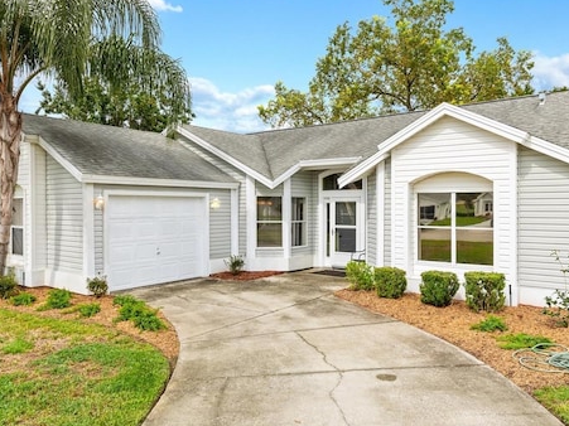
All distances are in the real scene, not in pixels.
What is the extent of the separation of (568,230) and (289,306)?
17.9ft

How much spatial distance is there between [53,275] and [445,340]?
9150 mm

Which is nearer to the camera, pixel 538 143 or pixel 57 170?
pixel 538 143

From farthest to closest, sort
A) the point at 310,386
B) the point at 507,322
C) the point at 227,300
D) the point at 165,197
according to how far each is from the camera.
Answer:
1. the point at 165,197
2. the point at 227,300
3. the point at 507,322
4. the point at 310,386

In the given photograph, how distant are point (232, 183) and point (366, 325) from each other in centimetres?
700

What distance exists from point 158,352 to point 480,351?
452 centimetres

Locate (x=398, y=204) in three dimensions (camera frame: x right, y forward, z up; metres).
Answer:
(2.61, 9.83, 0.19)

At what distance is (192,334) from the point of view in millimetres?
6994

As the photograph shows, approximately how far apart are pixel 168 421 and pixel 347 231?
9.85 meters

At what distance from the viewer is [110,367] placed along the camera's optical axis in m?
5.49

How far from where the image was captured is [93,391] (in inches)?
188

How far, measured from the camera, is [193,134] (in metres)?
14.4

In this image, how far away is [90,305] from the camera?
8460mm

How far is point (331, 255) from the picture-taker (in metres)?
13.7

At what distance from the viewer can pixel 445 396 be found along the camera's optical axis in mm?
4588

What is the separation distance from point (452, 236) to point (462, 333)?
9.68 feet

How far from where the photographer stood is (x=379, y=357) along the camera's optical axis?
5845mm

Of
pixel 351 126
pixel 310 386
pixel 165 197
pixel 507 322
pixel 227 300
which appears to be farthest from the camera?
pixel 351 126

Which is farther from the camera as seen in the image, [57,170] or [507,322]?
[57,170]

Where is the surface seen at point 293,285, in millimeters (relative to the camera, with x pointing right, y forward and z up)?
(234, 11011, -1853)

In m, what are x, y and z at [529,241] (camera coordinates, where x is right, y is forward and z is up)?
(4.77, 8.29, -0.55)

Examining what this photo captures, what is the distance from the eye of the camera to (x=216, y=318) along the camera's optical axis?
26.2 ft

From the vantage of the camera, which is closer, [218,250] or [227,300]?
[227,300]
